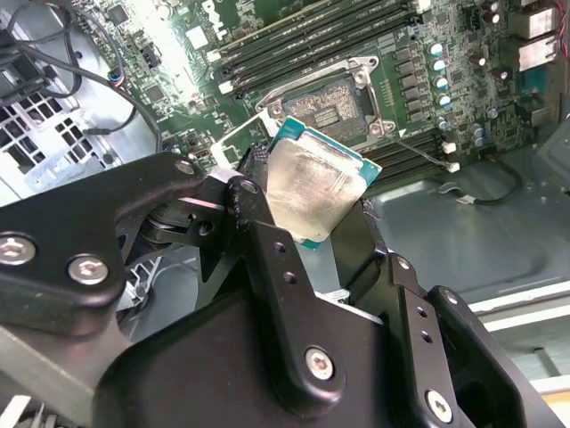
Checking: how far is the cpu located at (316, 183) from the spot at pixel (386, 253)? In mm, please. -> ~40 mm
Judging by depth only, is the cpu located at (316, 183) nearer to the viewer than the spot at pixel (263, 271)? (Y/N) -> N
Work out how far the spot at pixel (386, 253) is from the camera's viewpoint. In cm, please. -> It's about 12.5 cm away.
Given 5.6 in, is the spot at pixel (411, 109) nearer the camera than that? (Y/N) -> N
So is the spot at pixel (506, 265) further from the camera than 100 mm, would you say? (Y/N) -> Y
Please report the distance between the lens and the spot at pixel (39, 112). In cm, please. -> Roughly 27.6 cm from the viewpoint.
